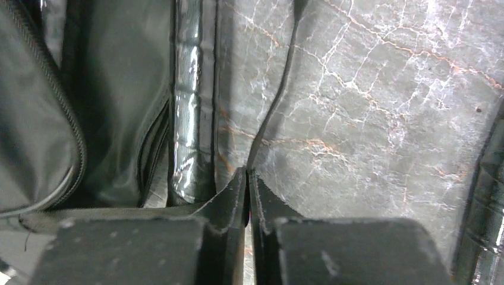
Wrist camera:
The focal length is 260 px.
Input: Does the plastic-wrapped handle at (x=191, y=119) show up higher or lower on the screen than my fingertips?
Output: Higher.
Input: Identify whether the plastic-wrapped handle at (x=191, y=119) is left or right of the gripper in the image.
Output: Left.
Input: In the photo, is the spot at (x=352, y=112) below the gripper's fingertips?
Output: No.
